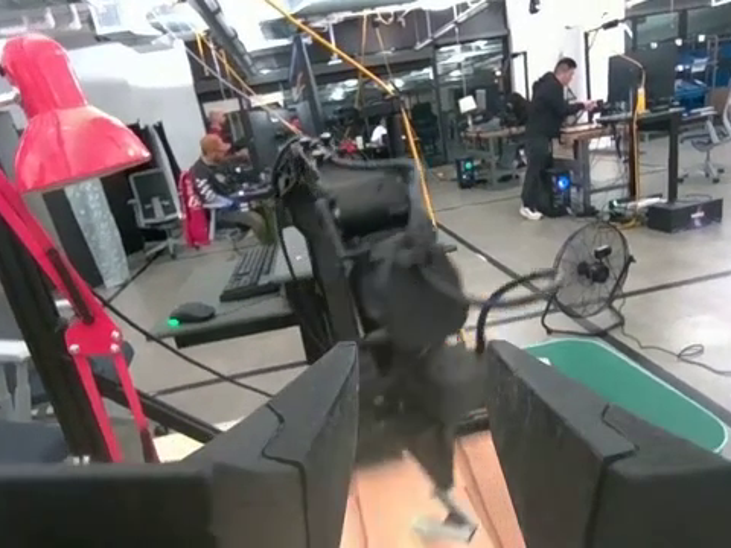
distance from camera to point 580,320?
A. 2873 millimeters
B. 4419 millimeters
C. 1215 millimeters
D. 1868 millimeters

A

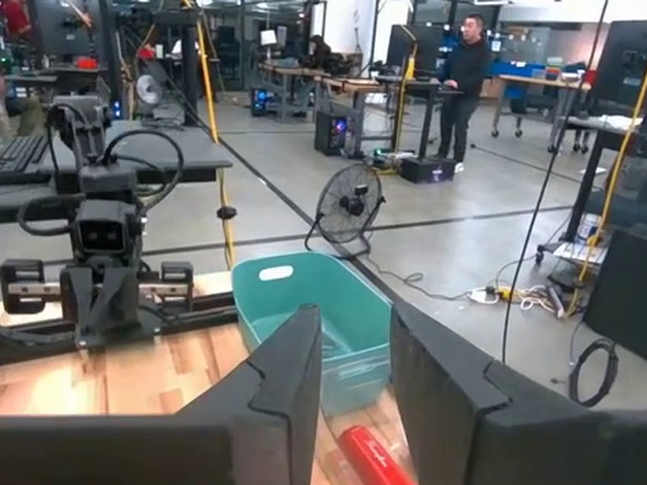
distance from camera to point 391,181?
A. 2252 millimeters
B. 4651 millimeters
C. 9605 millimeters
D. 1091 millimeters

B

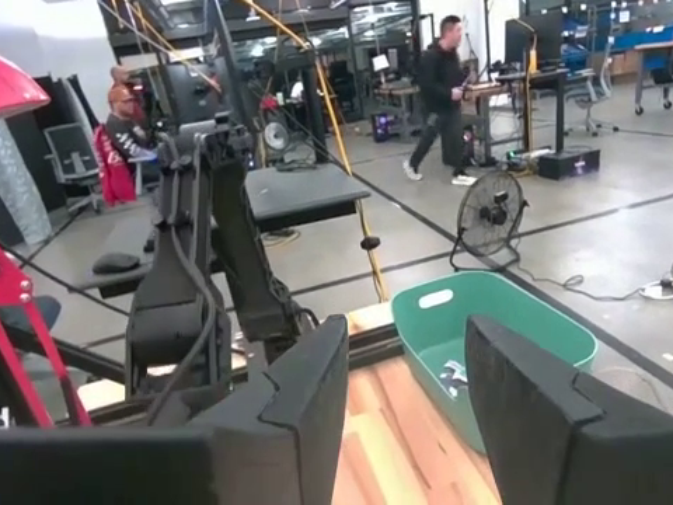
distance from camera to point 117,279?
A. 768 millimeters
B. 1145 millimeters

B

